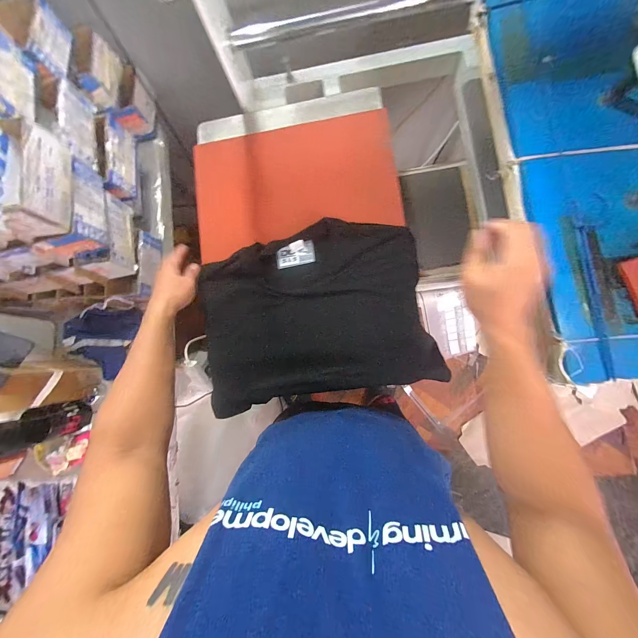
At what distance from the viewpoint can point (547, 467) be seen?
0.291 metres

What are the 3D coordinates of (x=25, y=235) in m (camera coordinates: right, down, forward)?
(-0.483, -0.137, 0.459)

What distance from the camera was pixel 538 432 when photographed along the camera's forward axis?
0.306 meters

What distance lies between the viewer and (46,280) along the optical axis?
0.593 metres

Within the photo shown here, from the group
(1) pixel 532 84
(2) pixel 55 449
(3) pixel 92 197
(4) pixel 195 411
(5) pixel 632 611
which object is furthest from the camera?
(4) pixel 195 411

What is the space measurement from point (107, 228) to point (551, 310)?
30.54 inches

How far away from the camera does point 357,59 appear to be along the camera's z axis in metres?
0.720

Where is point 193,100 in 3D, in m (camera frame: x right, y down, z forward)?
(-0.373, -0.648, 0.828)

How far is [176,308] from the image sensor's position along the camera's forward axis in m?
0.465

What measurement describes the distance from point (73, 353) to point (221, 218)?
1.712 feet

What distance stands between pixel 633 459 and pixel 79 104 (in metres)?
2.277

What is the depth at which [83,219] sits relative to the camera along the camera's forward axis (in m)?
0.498

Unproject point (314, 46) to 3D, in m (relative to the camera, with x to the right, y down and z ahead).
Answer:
(-0.012, -0.671, 0.686)

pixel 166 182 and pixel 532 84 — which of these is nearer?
pixel 532 84

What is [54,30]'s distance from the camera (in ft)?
1.922

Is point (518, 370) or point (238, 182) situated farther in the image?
point (238, 182)

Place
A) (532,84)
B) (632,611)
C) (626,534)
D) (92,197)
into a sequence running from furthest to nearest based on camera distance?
(626,534) → (92,197) → (532,84) → (632,611)

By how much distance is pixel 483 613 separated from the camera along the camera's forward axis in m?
0.165

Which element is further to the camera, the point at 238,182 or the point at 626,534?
the point at 626,534

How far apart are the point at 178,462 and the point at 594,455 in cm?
179.6

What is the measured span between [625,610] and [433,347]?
1.205 feet

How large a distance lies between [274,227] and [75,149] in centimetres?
40.2

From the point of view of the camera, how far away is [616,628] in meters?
0.192
